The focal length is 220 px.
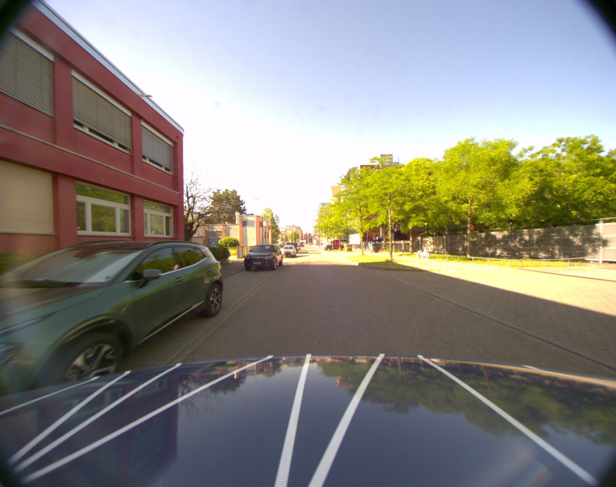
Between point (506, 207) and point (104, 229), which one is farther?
point (506, 207)

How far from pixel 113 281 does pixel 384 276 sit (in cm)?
994

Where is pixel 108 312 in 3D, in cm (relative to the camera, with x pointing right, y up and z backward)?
(-217, -72, -234)

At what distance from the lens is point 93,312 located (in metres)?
2.24

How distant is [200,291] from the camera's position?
4121 mm

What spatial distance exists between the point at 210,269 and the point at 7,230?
618 centimetres

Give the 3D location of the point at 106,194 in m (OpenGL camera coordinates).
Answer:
(-8.70, 2.18, -9.27)

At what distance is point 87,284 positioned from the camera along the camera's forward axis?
2.56m

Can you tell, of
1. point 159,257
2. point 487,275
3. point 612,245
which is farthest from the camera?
point 612,245

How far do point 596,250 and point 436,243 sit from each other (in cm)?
1546

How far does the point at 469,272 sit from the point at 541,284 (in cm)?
298

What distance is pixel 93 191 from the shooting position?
325 inches

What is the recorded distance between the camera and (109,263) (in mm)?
3081

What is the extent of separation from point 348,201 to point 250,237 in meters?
18.5

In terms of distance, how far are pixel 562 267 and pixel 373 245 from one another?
21.7 metres

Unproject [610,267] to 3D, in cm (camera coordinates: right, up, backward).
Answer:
(1419, -103, -1019)

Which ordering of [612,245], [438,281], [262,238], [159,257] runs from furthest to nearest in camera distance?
[262,238]
[612,245]
[438,281]
[159,257]

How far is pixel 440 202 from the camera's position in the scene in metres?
16.0

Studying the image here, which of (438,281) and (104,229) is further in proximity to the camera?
(104,229)

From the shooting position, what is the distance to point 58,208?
6898mm

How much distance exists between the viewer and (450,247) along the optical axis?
25.1m

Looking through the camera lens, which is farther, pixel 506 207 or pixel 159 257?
pixel 506 207

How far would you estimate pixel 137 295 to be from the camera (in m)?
2.68
